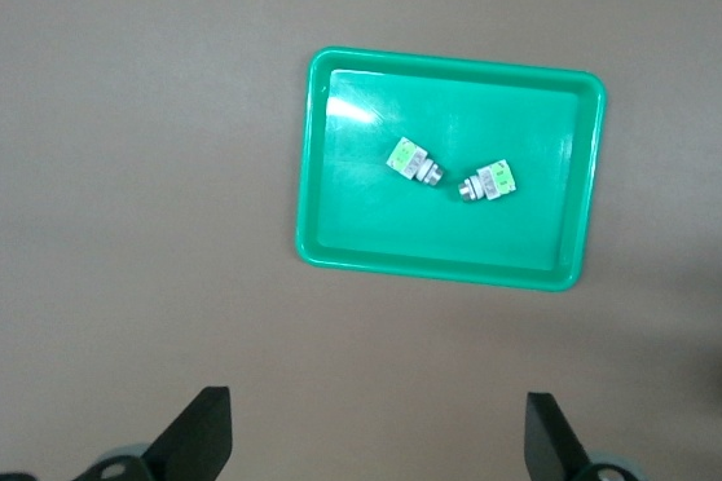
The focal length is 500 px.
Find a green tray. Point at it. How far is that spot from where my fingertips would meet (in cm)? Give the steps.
Where the fingertips would meet: pixel (378, 421), depth ~ 16.4 cm
Green tray: pixel (368, 219), depth ~ 61.1 cm
Ahead = object depth - fingertip depth = 61.1 - 16.4 = 44.7 cm
Right of the fingertips ~ -4.1 cm
Down from the fingertips ~ -7.8 cm
Total distance = sqrt(ahead**2 + right**2 + down**2) = sqrt(44.7**2 + (-4.1)**2 + (-7.8)**2) = 45.6 cm
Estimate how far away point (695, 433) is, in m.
0.640
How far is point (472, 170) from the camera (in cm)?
59.9
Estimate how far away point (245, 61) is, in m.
0.588
